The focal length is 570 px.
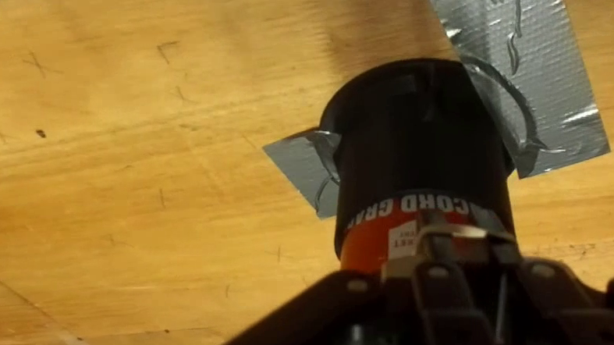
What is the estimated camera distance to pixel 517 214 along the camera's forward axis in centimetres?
33.9

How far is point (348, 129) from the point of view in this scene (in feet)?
0.937

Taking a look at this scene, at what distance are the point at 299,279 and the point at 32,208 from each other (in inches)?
7.20

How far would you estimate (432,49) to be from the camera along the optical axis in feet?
0.840

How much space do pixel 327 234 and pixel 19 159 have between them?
0.615 ft

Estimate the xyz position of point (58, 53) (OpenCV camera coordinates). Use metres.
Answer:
(-0.118, -0.057, 0.283)

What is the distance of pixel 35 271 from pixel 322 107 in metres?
0.281

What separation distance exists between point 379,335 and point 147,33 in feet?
0.653

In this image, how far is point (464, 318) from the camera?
0.329 ft

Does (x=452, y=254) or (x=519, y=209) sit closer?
(x=452, y=254)

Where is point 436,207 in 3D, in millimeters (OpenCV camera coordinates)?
(52, 14, 224)

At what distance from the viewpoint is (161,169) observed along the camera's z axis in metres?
0.341

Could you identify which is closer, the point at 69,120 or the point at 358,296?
the point at 358,296

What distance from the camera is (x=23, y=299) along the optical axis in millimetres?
480

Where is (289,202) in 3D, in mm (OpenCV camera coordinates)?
(-10, 18, 352)

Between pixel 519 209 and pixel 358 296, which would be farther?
pixel 519 209

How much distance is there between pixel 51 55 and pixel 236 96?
88 mm

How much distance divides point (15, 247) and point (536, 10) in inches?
14.77

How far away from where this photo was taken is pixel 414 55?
10.22 inches

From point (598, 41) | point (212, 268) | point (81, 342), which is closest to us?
point (598, 41)

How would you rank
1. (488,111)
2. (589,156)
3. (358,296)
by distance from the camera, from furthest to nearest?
(589,156) → (488,111) → (358,296)

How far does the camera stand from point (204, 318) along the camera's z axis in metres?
0.480

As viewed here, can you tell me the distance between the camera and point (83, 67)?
0.946ft
